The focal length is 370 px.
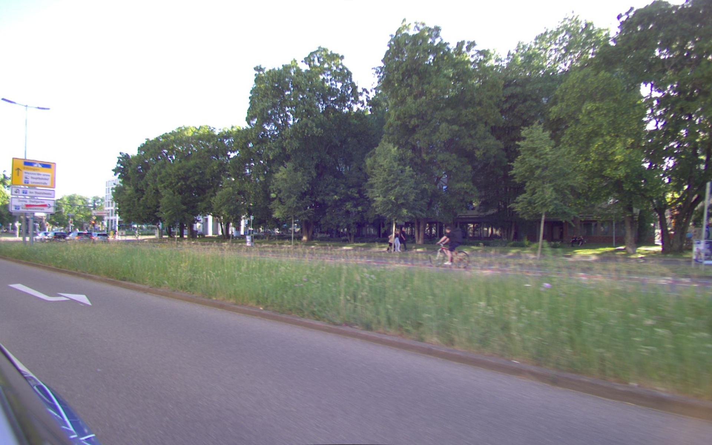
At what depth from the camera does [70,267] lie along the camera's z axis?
12.3 metres

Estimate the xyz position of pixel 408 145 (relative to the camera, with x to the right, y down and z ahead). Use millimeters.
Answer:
(4689, -5861, 29666)

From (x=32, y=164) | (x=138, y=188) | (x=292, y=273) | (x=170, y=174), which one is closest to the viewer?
(x=292, y=273)

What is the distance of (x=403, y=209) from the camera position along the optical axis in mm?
25205

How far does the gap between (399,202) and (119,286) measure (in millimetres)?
16709

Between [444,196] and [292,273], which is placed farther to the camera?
[444,196]

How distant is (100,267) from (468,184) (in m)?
23.5

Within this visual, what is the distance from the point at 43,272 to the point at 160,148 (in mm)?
39264

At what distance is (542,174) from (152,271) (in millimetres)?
17970

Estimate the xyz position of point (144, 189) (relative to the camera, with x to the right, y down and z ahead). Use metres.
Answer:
(-28.05, -4.17, 50.24)

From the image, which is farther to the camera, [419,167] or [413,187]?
[419,167]

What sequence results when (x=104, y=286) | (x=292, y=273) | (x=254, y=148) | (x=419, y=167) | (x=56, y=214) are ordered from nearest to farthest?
(x=292, y=273), (x=104, y=286), (x=56, y=214), (x=419, y=167), (x=254, y=148)

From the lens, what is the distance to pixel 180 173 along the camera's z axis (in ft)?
137

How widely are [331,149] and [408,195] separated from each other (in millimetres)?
19571

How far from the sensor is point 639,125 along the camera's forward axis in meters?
20.1

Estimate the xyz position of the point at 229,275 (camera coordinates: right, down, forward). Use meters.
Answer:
(-2.79, 1.23, 8.57)

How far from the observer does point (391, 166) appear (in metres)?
23.9

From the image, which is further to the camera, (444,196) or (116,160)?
(116,160)

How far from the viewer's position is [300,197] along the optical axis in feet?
104

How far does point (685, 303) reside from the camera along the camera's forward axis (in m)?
4.70

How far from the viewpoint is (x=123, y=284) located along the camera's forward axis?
9.21 meters

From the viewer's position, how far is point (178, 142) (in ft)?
162

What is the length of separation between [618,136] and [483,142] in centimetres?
829
